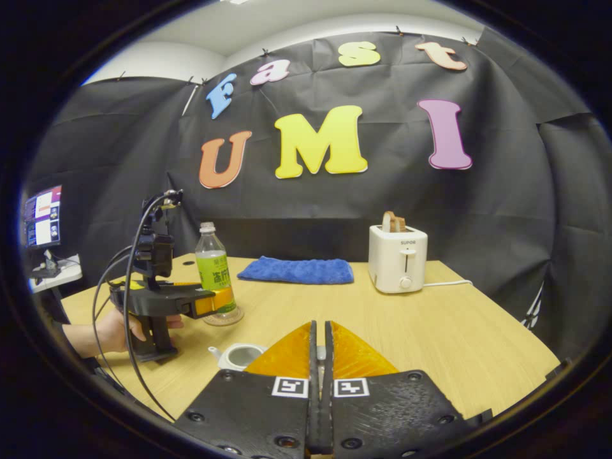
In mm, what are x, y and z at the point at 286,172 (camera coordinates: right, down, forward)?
(-80, -255, 772)

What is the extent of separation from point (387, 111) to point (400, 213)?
434mm

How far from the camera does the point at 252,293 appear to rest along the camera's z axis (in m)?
0.497

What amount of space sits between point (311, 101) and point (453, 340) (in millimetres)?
983

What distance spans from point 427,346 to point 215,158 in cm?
111.3

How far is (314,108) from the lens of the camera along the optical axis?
2.292 ft

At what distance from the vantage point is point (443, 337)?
233 millimetres

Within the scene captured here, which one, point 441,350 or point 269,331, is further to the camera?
point 269,331

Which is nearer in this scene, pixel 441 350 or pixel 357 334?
pixel 441 350

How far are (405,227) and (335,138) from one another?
44.9cm

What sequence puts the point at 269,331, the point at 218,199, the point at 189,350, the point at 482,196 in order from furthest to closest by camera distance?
the point at 218,199
the point at 482,196
the point at 269,331
the point at 189,350

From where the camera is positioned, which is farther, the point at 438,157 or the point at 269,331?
the point at 438,157

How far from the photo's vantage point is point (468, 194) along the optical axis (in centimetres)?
50.5

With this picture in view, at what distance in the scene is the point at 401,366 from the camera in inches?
7.64

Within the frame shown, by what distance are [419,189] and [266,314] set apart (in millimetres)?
610

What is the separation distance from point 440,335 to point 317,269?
1.440ft

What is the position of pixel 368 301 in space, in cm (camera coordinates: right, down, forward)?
(14.2, 19.0, 42.5)

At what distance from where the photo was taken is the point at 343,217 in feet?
2.307

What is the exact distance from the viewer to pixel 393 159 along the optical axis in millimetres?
602

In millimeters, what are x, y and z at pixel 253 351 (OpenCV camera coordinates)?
(-67, 163, 196)

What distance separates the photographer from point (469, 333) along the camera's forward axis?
0.704ft

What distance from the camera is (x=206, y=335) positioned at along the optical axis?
297 millimetres

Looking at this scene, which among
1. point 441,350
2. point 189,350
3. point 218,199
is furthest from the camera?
point 218,199
